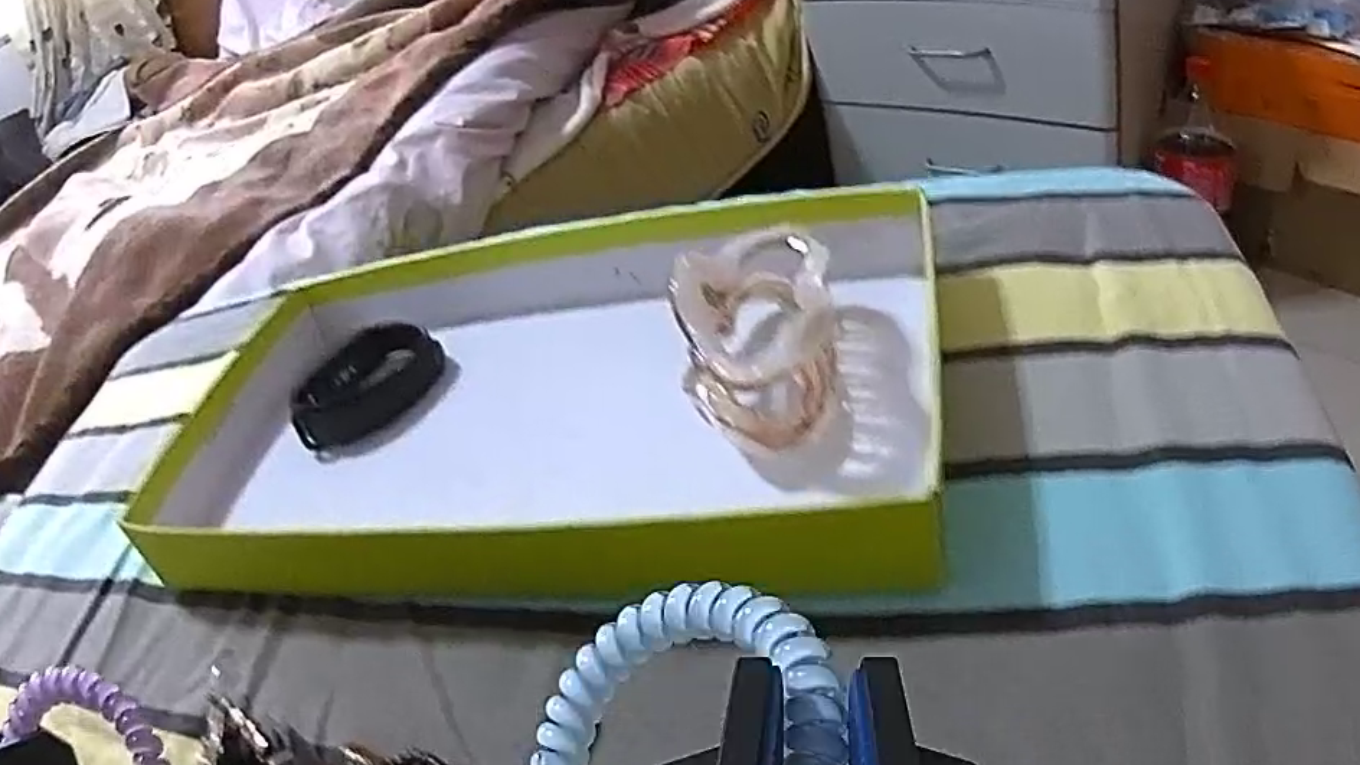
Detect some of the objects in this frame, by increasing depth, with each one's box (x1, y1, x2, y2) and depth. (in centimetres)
clear spiral hair tie: [670, 228, 840, 452], 25.7 cm
green and white box: [124, 186, 942, 598], 28.0 cm
black hair tie: [291, 321, 447, 454], 33.3 cm

